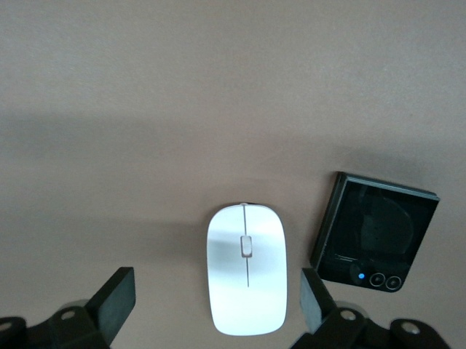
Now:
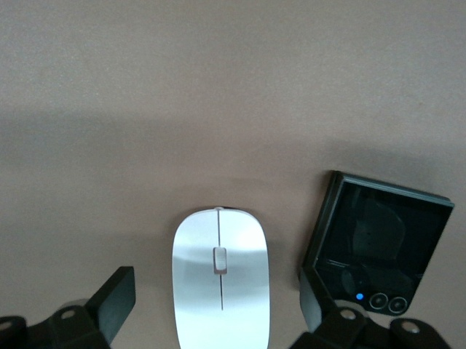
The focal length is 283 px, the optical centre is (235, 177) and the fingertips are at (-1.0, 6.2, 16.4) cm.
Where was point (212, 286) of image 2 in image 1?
[240, 269]
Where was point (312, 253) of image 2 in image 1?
[320, 243]
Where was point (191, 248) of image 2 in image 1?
[222, 237]
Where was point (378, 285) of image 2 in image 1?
[377, 266]
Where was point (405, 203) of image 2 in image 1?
[399, 198]
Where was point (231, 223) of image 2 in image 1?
[255, 216]
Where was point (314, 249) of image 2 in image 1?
[322, 240]
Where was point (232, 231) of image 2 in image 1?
[256, 223]
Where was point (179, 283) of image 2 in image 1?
[212, 267]
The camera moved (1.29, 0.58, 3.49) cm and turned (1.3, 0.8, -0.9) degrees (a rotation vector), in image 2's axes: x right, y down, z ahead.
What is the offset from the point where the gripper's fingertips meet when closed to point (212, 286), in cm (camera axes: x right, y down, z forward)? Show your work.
Match in image 1: (240, 269)
Lens distortion: small
Without the rotation = (240, 269) rotated by (-1.3, -0.8, 0.9) degrees = (235, 276)
Shift in x = 235 - 212 = 23 px
Pixels from centre = 235 - 235 = 0 px
Depth = (focal length * move right - pixels from centre * move ahead) / shift = (283 * 1.29 - 0 * 3.49) / 23 = (365.07 - 0) / 23 = 365.07 / 23 = 15.9 cm
Right of the camera = (x - centre x) * depth / focal length = (212 - 235) * 15.9 / 283 = -1.3 cm
Down from the camera = (y - centre y) * depth / focal length = (286 - 177) * 15.9 / 283 = 6.1 cm
Offset = (right, down, depth) - fingertips = (-1.3, 6.1, 15.9) - (-1.0, 6.2, 16.4) = (-0.3, -0.1, -0.5) cm
Between the fingers? yes
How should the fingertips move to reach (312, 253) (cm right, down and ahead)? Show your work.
Match in image 1: (320, 243)
Lens distortion: small
Without the rotation = (320, 243) rotated by (-1.3, -0.8, 0.9) degrees = (315, 251)
Shift in x = 315 - 312 = 3 px, too small to triangulate
Depth: about 17.1 cm
Right of the camera = (x - centre x) * depth / focal length = (312 - 235) * 17.1 / 283 = 4.7 cm
Down from the camera = (y - centre y) * depth / focal length = (253 - 177) * 17.1 / 283 = 4.6 cm
Offset = (right, down, depth) - fingertips = (4.7, 4.6, 17.1) - (-1.0, 6.2, 16.4) = (5.7, -1.6, 0.7) cm
Between the fingers? no
